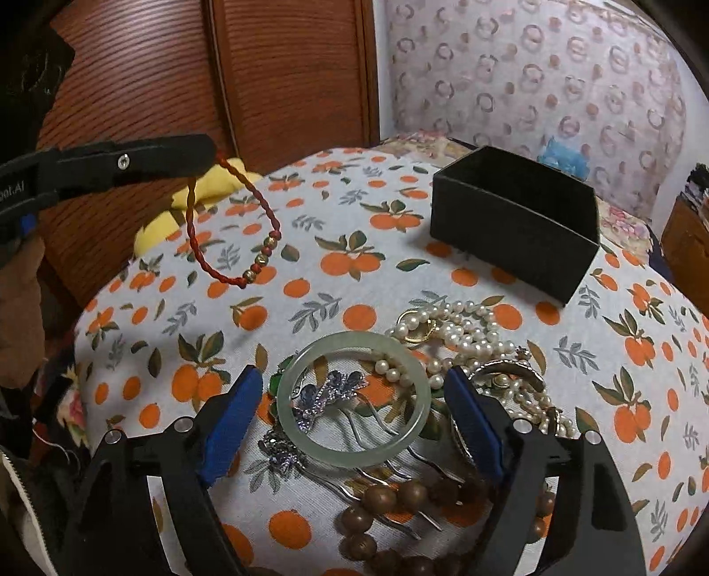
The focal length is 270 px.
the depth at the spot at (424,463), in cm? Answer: 10.9 centimeters
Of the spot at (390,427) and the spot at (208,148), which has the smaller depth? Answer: The spot at (208,148)
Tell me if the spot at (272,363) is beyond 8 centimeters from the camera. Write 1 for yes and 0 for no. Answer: 1
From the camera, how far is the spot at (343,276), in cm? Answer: 19.6 centimeters
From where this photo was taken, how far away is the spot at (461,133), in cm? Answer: 168.0 centimeters
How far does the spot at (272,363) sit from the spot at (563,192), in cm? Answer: 29.9 centimeters
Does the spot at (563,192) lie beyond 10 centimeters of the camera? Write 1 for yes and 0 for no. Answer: 1
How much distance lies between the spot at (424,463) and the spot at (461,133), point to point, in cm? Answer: 221.0 centimeters
